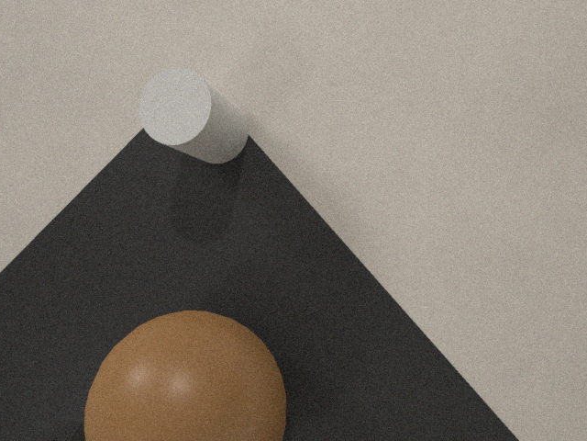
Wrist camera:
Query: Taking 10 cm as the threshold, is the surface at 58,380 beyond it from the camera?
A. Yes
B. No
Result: A. Yes
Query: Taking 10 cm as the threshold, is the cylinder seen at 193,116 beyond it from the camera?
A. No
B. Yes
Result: B. Yes
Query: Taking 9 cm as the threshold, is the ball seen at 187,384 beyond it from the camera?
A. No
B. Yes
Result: B. Yes
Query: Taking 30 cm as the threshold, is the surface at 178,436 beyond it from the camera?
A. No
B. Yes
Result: A. No
